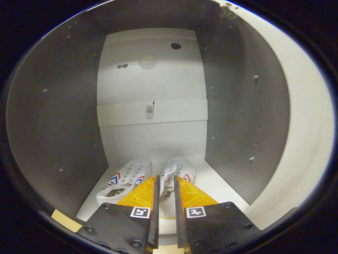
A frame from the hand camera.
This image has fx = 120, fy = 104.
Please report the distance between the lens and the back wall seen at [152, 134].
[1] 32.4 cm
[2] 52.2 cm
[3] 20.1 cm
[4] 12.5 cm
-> [1]
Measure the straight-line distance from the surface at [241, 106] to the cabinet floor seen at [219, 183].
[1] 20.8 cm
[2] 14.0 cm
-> [1]
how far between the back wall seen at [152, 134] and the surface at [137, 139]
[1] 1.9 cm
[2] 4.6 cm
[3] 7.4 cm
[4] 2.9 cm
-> [2]
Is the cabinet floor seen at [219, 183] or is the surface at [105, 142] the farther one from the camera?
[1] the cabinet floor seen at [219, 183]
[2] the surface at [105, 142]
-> [2]
